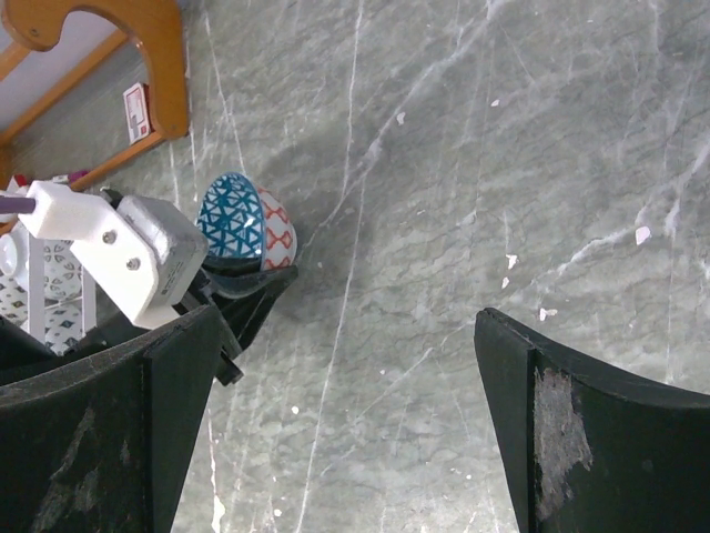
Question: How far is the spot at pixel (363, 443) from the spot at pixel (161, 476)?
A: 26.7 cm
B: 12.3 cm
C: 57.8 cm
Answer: A

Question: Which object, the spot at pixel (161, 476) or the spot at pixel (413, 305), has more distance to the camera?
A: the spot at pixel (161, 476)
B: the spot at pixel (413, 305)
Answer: B

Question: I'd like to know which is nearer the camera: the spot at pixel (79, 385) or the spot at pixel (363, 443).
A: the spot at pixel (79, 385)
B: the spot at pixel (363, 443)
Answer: A

